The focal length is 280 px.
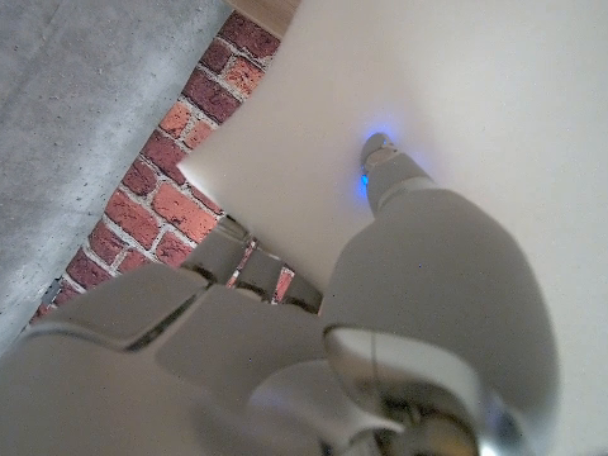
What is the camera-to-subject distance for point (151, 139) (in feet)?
1.935

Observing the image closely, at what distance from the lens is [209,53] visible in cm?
58.0

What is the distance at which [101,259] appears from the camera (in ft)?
1.985

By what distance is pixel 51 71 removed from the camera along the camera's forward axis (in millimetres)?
465

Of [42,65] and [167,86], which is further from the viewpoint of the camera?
[167,86]

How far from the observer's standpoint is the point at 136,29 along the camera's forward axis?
538 millimetres

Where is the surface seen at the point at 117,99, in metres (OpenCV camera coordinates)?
(-0.364, -0.232, 0.582)

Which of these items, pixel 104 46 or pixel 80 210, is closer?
pixel 104 46

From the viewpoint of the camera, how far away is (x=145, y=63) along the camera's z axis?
1.934 ft

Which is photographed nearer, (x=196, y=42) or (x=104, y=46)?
(x=104, y=46)

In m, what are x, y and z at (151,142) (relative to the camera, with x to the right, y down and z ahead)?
(-0.304, -0.158, 0.590)

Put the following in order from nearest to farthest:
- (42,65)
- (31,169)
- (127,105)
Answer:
1. (42,65)
2. (31,169)
3. (127,105)

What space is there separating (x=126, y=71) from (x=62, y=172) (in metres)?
0.215

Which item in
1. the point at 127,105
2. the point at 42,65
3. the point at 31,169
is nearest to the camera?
the point at 42,65

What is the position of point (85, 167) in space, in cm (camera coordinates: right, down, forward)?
(-44.1, -11.2, 60.2)

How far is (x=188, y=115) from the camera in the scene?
580 millimetres

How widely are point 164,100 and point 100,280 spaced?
0.390 m

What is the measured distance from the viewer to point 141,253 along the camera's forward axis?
593 mm

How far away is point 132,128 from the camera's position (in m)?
0.645

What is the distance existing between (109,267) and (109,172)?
0.200 m

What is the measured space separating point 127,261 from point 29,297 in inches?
9.88

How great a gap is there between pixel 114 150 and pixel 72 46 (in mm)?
203

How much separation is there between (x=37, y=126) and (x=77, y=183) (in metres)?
0.140
